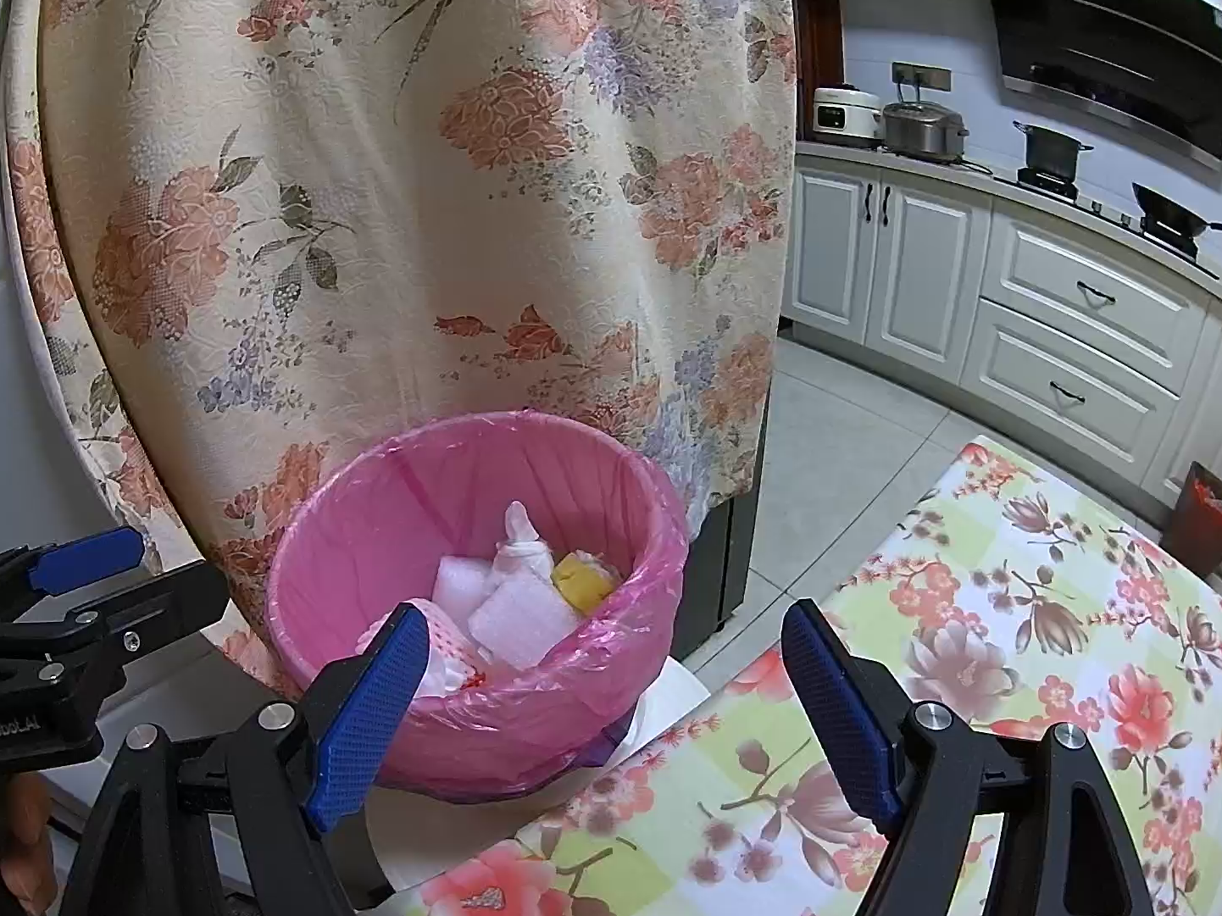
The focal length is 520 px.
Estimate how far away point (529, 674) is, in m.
0.204
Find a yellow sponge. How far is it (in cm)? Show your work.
Location: (581, 579)
Opposite edges: (565, 598), (601, 562)
Span in the image = √((601 - 565)² + (598 - 562)²) = 51 px
Physical span ≈ 3.2 cm
Distance from the camera = focal length × physical span / span in the image = 520 × 3.2 / 51 = 32.6 cm
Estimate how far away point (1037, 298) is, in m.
1.046
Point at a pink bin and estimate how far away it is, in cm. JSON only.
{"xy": [430, 494], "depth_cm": 39.1}
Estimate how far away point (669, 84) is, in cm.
33.7
